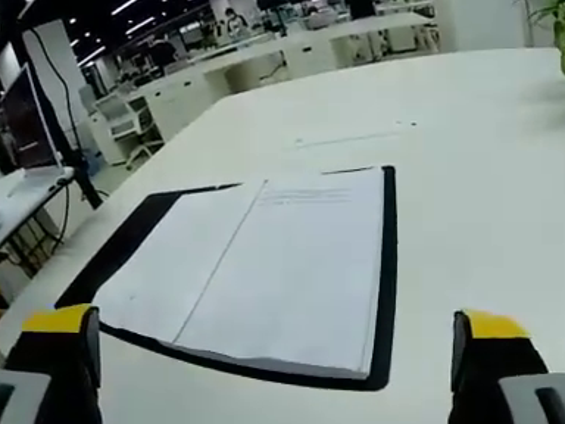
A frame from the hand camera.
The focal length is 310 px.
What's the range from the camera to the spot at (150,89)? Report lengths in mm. About 2760 mm
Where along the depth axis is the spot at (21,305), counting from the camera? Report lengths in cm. About 41.2 cm
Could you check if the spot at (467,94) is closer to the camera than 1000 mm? Yep
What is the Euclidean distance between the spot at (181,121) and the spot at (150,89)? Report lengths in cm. About 53.7 cm
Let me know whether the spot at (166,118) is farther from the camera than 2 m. Yep
